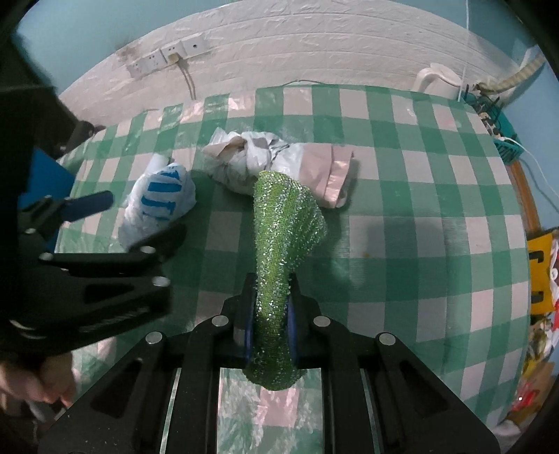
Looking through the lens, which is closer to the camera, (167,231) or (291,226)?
(291,226)

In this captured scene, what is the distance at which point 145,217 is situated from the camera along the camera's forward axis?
0.502ft

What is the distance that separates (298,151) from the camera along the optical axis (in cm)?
15.1

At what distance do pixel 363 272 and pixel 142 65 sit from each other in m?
0.92

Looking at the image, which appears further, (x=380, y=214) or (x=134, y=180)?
(x=134, y=180)

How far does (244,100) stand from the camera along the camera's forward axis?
20.4cm

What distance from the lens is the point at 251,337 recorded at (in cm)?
7.1

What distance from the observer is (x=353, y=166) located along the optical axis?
0.584ft

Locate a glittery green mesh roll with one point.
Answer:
(283, 231)

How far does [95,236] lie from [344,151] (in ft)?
0.90

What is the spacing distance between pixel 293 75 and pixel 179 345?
82.2 cm

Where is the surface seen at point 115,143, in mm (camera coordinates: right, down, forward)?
(-215, -116, 227)

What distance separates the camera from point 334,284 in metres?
0.15

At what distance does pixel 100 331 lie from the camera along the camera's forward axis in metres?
0.06

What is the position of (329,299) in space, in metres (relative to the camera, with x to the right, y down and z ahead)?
(0.044, 0.054, 0.150)

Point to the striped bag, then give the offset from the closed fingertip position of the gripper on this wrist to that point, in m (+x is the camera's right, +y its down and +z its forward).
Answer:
(157, 206), offset (-0.091, -0.052, 0.026)

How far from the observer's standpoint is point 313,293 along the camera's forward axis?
0.504 ft

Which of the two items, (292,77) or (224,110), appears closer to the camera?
(224,110)

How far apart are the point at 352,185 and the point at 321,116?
0.08 metres
